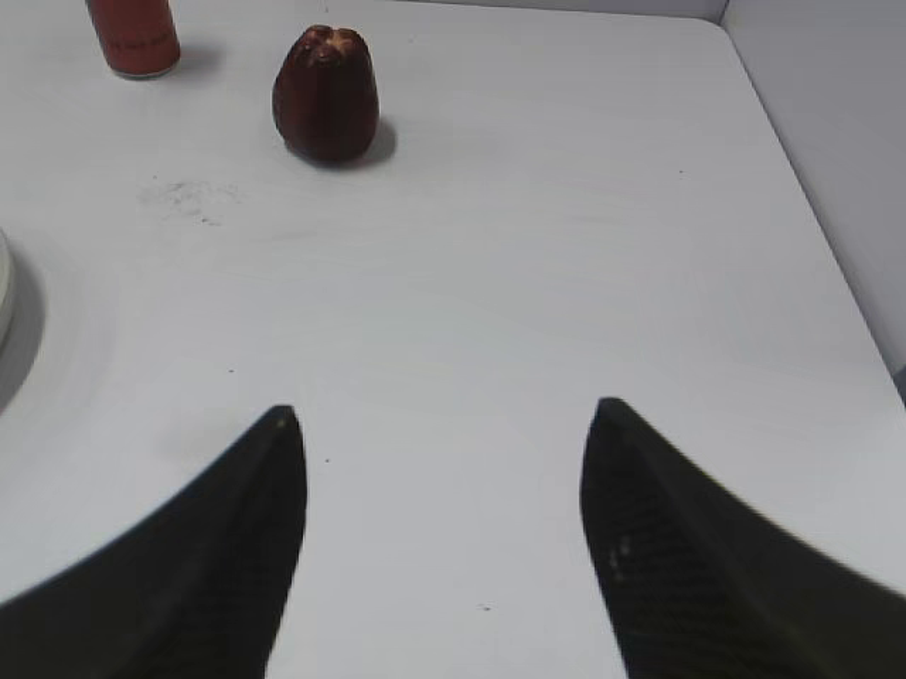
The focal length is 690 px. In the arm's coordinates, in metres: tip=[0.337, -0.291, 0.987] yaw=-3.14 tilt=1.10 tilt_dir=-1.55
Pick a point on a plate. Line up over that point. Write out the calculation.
Plate: pixel (4, 290)
Where the gripper would land: below the picture
Offset right in the picture ≈ -0.235 m
Offset up in the picture ≈ 0.188 m
Picture right, in the arm's axes = (cos(yaw), sin(yaw)) = (cos(-3.14), sin(-3.14)) = (-1.000, -0.002)
Picture up, in the arm's axes = (-sin(yaw), cos(yaw)) = (0.002, -1.000)
Move = offset right × picture right + offset up × picture up = -0.235 × (-1.000, -0.002) + 0.188 × (0.002, -1.000) = (0.235, -0.188) m
Target = tip + move = (0.337, -0.291) + (0.235, -0.188) = (0.572, -0.479) m
Distance to move = √(0.235² + (-0.188)²) = 0.301 m
Lined up to begin with (within 0.02 m)? 0.301 ≥ 0.02, so no
